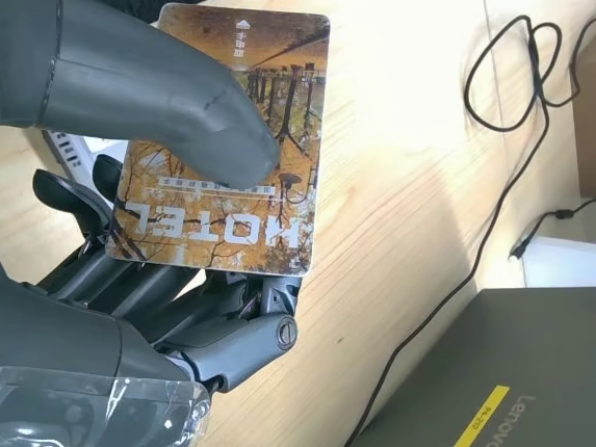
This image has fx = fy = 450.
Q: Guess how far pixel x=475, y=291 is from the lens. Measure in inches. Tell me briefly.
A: Somewhere near 21.5 in.
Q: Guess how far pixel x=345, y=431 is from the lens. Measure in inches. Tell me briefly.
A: Somewhere near 16.6 in.
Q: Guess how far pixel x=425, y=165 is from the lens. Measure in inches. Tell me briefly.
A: Somewhere near 17.9 in.
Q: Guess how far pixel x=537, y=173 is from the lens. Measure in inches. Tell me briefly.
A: Somewhere near 24.1 in.
